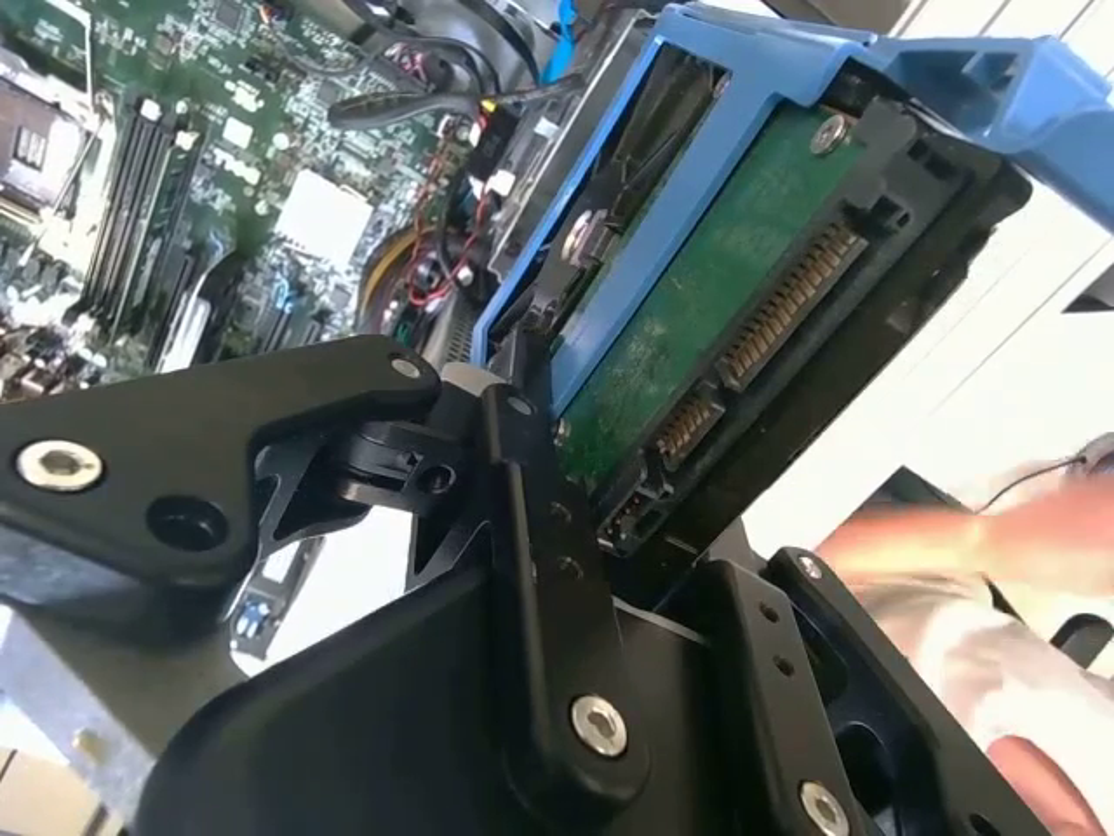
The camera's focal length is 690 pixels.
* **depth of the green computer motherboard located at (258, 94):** 0.378 meters
